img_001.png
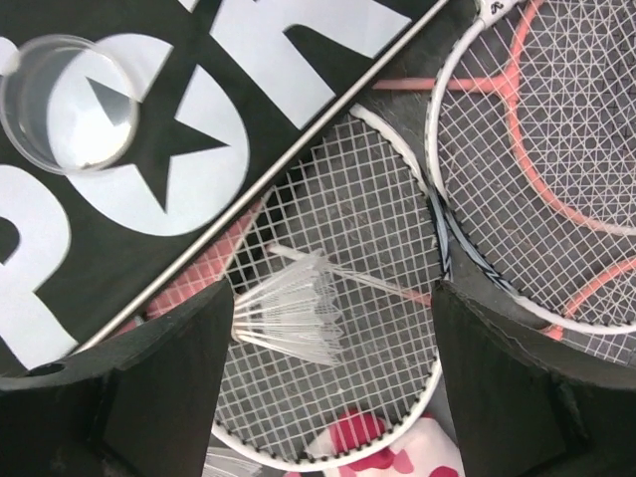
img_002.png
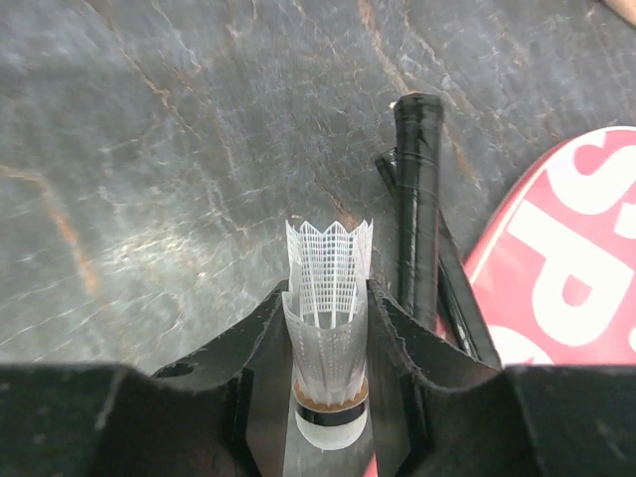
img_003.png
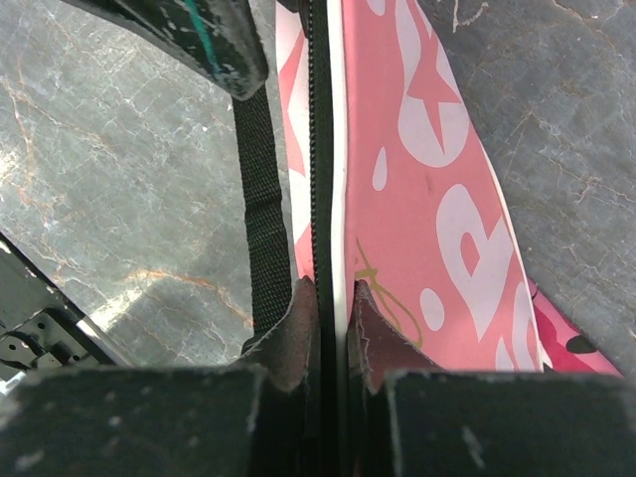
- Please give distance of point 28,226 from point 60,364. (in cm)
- 12.9 centimetres
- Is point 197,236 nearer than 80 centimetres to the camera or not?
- yes
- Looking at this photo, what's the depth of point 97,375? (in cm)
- 3.5 centimetres
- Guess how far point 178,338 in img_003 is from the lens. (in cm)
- 38.3 centimetres
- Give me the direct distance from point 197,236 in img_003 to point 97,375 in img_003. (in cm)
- 31.8 centimetres
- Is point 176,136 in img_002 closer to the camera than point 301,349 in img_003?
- no
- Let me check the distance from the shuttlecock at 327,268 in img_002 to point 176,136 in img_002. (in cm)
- 19.7 centimetres
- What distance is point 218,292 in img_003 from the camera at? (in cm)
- 36.1 centimetres
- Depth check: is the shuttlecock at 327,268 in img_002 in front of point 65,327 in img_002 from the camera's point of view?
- yes
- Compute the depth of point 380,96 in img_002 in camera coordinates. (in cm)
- 31.7 centimetres
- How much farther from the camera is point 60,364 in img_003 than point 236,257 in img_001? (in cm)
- 13.4 centimetres
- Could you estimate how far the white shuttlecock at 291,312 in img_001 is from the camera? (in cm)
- 22.4 centimetres
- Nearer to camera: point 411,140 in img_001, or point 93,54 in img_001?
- point 93,54 in img_001
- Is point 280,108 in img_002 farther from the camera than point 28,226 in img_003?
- no
